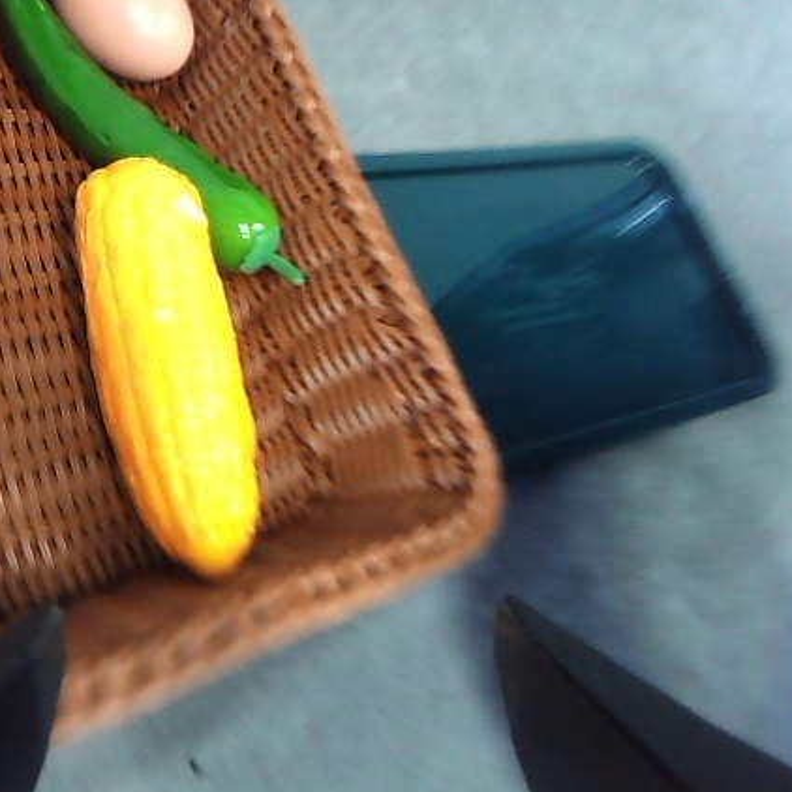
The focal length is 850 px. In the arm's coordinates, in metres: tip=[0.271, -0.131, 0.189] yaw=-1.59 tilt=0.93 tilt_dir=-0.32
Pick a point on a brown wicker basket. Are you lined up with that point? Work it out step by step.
Brown wicker basket: at (419, 513)
Where the gripper would land, going straight down: (82, 771)
Offset right in the image ≈ 0.092 m
Offset up in the image ≈ 0.076 m
Image right, in the arm's axes = (cos(yaw), sin(yaw)) = (cos(-1.59), sin(-1.59)) = (-0.019, -1.000)
Image up, in the arm's axes = (-sin(yaw), cos(yaw)) = (1.000, -0.019)
Move = offset right × image right + offset up × image up = 0.092 × (-0.019, -1.000) + 0.076 × (1.000, -0.019) = (0.074, -0.093) m
Target = tip + move = (0.271, -0.131) + (0.074, -0.093) = (0.345, -0.224) m
Distance to move = √(0.074² + (-0.093)²) = 0.119 m
Lined up (within 0.02 m)? 0.119 ≥ 0.02, so no
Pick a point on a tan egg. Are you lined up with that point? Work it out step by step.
Tan egg: at (122, 14)
Where the gripper would land, going straight down: (82, 771)
Offset right in the image ≈ -0.026 m (measured parallel to the ground, though from here the point appears right of the landing spot)
Offset up in the image ≈ 0.260 m
Image right, in the arm's axes = (cos(yaw), sin(yaw)) = (cos(-1.59), sin(-1.59)) = (-0.019, -1.000)
Image up, in the arm's axes = (-sin(yaw), cos(yaw)) = (1.000, -0.019)
Move = offset right × image right + offset up × image up = -0.026 × (-0.019, -1.000) + 0.260 × (1.000, -0.019) = (0.260, 0.021) m
Target = tip + move = (0.271, -0.131) + (0.260, 0.021) = (0.531, -0.110) m
Distance to move = √(0.260² + 0.021²) = 0.261 m
Lined up (within 0.02 m)? 0.261 ≥ 0.02, so no
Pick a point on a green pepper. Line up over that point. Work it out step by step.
Green pepper: at (139, 126)
Where the gripper would land, going straight down: (82, 771)
Offset right in the image ≈ -0.013 m (measured parallel to the ground, though from here the point appears right of the landing spot)
Offset up in the image ≈ 0.216 m
Image right, in the arm's axes = (cos(yaw), sin(yaw)) = (cos(-1.59), sin(-1.59)) = (-0.019, -1.000)
Image up, in the arm's axes = (-sin(yaw), cos(yaw)) = (1.000, -0.019)
Move = offset right × image right + offset up × image up = -0.013 × (-0.019, -1.000) + 0.216 × (1.000, -0.019) = (0.216, 0.009) m
Target = tip + move = (0.271, -0.131) + (0.216, 0.009) = (0.487, -0.122) m
Distance to move = √(0.216² + 0.009²) = 0.216 m
Lined up already (within 0.02 m)? 0.216 ≥ 0.02, so no
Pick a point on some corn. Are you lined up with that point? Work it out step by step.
Corn: at (166, 363)
Where the gripper would land, going straight down: (82, 771)
Offset right in the image ≈ 0.001 m
Offset up in the image ≈ 0.108 m
Image right, in the arm's axes = (cos(yaw), sin(yaw)) = (cos(-1.59), sin(-1.59)) = (-0.019, -1.000)
Image up, in the arm's axes = (-sin(yaw), cos(yaw)) = (1.000, -0.019)
Move = offset right × image right + offset up × image up = 0.001 × (-0.019, -1.000) + 0.108 × (1.000, -0.019) = (0.108, -0.003) m
Target = tip + move = (0.271, -0.131) + (0.108, -0.003) = (0.379, -0.134) m
Distance to move = √(0.108² + (-0.003)²) = 0.108 m
Lined up (within 0.02 m)? 0.108 ≥ 0.02, so no
